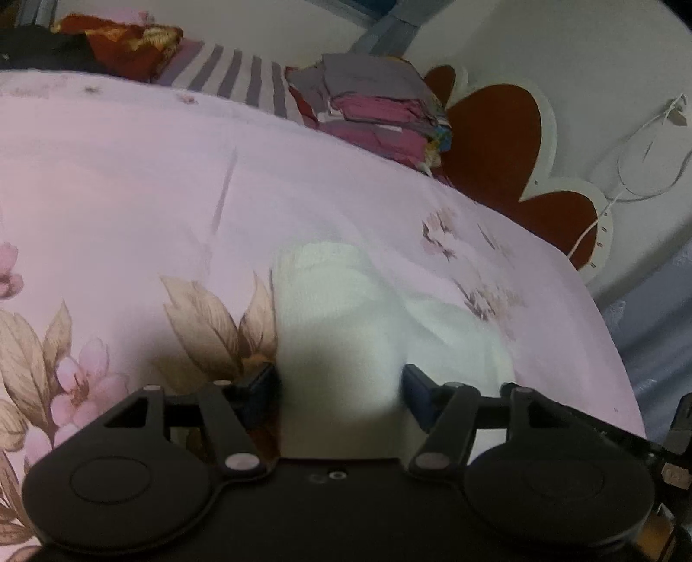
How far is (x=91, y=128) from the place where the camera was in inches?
6.61

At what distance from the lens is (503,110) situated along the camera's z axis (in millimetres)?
1056

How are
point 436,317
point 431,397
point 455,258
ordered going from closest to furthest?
point 431,397 → point 436,317 → point 455,258

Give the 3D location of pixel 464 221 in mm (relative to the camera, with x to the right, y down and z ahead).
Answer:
(173, -99, 414)

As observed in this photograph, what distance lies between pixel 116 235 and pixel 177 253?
0.127 feet

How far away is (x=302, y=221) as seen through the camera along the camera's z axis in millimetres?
234

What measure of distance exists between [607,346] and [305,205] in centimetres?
73.6

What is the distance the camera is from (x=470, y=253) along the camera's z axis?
0.36 metres

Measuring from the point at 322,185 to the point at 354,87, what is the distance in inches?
41.62

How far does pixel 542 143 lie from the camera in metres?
0.92

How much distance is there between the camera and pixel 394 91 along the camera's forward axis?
3.503 ft

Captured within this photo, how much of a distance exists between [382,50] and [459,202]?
4.763 ft

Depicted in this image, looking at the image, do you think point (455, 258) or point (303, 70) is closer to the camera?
point (455, 258)

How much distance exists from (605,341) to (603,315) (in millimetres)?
197

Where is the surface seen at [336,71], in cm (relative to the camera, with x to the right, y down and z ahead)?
(-1.1, -94.2, 113.3)

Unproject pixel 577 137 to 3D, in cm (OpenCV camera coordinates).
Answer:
(88.0, -57.5, 84.0)

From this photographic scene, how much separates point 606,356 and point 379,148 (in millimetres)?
958

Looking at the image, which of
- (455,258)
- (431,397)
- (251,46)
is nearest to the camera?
(431,397)

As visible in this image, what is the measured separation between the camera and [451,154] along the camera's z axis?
1.28 metres

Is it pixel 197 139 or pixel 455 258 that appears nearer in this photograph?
pixel 197 139

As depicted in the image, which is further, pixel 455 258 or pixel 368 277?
pixel 455 258

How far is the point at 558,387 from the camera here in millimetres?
319

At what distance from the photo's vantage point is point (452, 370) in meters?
0.18
